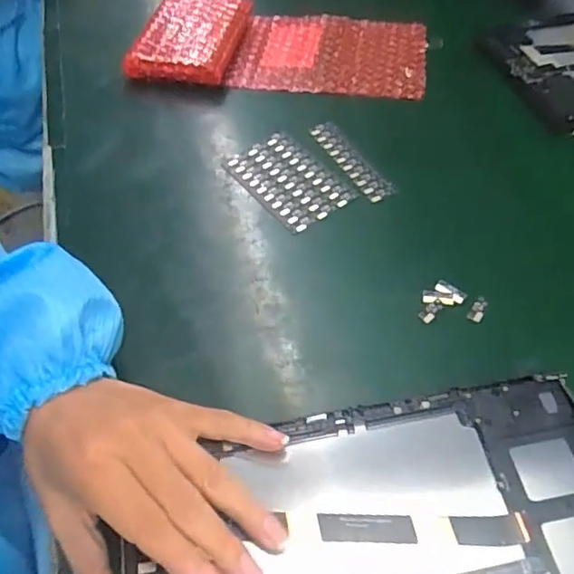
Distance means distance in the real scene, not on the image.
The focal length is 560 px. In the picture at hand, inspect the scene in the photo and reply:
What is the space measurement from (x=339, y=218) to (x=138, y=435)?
23.2cm

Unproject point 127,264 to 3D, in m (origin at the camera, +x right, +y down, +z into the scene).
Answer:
(-0.115, -0.016, 0.406)

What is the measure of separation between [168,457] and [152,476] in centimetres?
1.2

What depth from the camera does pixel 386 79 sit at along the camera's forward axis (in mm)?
519

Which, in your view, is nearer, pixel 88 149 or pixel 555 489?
pixel 555 489

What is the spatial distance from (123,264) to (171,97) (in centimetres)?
20.0

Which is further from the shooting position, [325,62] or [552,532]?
[325,62]

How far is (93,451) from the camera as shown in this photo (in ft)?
0.813

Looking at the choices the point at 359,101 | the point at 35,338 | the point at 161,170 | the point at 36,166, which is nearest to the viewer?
the point at 35,338

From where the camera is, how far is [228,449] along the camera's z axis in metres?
0.298

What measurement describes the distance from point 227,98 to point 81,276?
26.7 centimetres

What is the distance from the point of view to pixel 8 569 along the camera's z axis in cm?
34.0

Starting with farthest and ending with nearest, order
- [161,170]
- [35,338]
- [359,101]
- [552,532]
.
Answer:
[359,101]
[161,170]
[35,338]
[552,532]

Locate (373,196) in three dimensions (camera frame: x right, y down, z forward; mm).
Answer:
(67, -70, 438)

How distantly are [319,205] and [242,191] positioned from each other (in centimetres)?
6.3

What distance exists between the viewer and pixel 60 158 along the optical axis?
0.477 metres

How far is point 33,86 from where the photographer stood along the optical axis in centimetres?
83.0

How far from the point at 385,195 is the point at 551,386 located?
19.3 cm

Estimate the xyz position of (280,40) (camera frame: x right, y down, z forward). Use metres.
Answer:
(-0.007, -0.251, 0.573)

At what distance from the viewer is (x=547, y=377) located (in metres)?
0.314

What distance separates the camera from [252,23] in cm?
58.3

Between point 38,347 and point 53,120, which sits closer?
point 38,347

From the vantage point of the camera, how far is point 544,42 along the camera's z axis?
1.875 ft
